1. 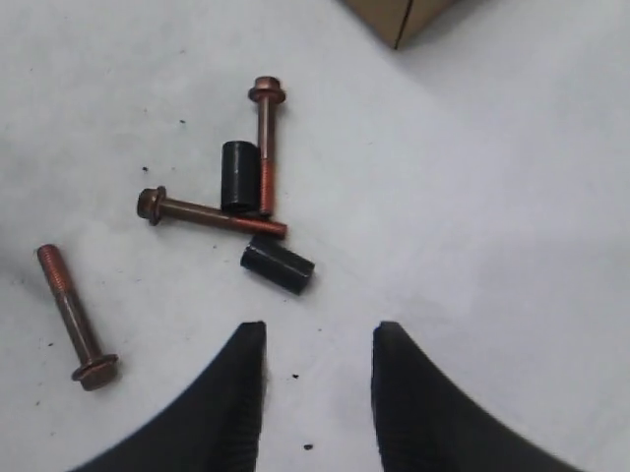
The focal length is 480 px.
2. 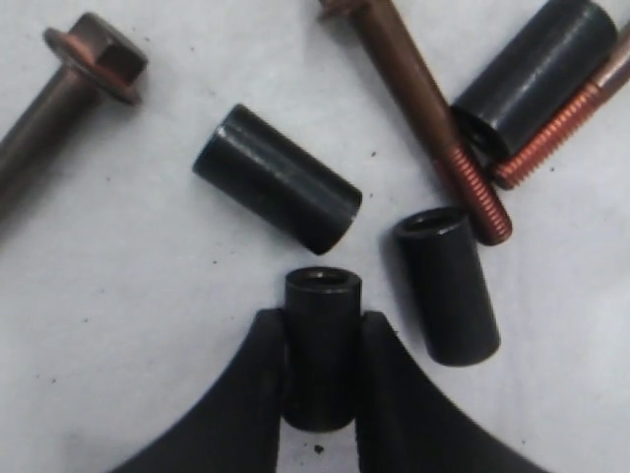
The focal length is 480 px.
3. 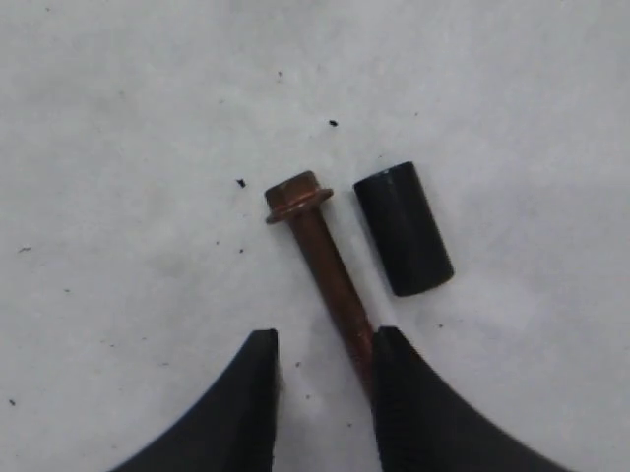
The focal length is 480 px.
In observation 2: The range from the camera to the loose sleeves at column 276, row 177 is 98 mm.
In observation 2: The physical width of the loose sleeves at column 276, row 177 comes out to 17 mm.
